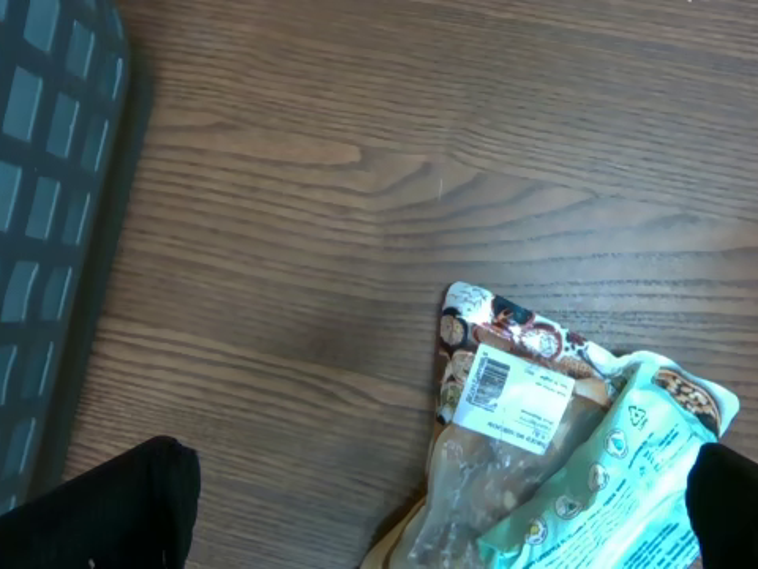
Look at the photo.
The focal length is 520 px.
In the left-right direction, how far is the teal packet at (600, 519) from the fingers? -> 7.2 cm to the right
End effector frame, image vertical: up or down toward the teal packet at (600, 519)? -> down
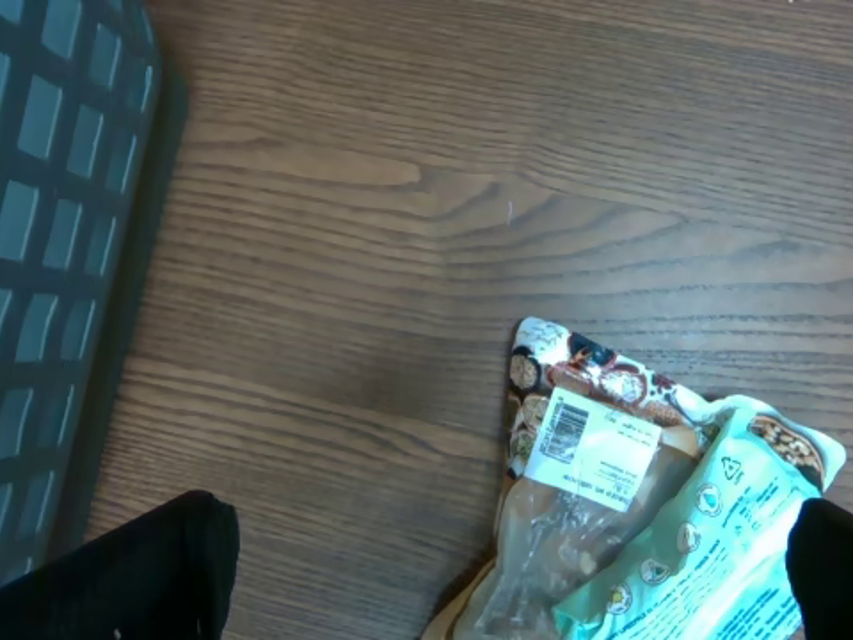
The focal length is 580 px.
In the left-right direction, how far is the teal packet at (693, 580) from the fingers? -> 7.3 cm to the right
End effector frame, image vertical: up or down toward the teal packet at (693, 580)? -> down
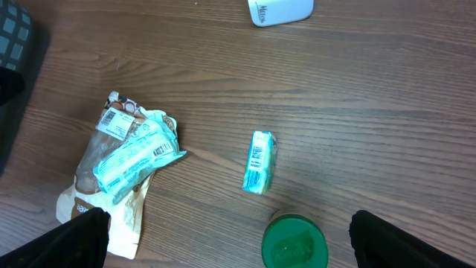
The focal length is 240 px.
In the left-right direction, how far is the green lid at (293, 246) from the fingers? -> 5.6 cm to the right
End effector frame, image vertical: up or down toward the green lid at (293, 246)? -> down
